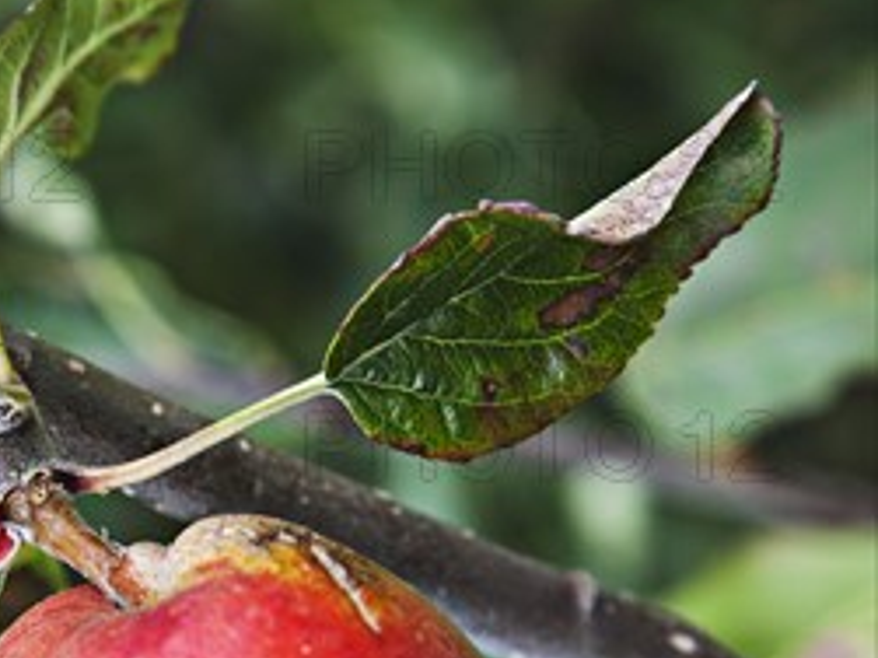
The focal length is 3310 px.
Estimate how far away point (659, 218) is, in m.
0.379
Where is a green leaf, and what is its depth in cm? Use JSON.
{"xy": [540, 295], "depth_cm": 39.6}
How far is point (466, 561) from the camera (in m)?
0.448
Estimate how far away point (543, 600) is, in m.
0.452
